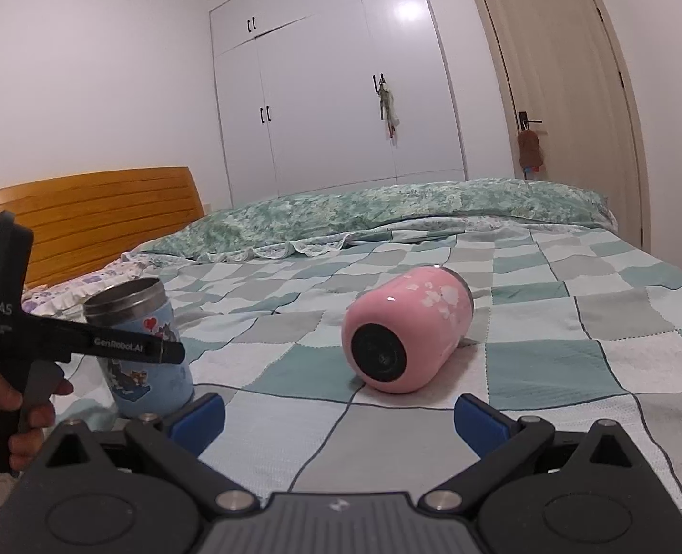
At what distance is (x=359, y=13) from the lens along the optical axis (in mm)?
1984

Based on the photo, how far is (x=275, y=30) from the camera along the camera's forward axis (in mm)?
2226

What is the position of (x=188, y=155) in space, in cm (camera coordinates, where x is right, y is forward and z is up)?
(-109.2, 229.4, 90.5)

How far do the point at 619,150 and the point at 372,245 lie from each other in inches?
75.10

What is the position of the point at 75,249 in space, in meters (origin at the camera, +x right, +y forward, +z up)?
(-1.290, 1.371, 0.172)

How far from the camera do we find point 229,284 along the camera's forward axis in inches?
30.50

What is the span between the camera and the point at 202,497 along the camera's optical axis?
0.053 m

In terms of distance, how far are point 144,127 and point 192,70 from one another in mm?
778

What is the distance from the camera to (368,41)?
2.024 meters

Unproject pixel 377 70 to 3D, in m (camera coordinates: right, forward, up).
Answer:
(0.236, 2.062, 1.384)

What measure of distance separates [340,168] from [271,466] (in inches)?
90.62

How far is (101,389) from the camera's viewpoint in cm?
31.7

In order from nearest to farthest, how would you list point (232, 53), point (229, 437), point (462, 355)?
point (229, 437) → point (462, 355) → point (232, 53)

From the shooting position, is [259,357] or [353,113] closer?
[259,357]

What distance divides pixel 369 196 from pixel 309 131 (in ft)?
4.758

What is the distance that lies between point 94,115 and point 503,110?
2.421 m

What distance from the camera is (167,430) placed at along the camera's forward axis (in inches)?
3.49

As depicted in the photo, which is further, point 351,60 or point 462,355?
point 351,60

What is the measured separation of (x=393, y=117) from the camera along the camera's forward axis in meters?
2.110

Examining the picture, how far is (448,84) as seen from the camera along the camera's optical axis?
6.320 ft

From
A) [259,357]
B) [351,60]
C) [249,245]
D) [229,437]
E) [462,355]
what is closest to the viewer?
[229,437]

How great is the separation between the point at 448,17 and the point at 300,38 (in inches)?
41.59
